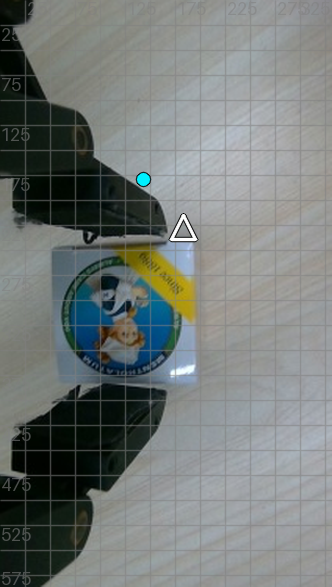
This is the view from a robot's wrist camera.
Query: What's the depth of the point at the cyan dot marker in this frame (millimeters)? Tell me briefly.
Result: 164 mm, roughly.
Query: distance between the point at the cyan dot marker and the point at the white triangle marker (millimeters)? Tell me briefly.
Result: Around 31 mm, point to point.
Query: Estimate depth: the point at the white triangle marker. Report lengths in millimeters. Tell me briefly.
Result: Maybe 163 mm.
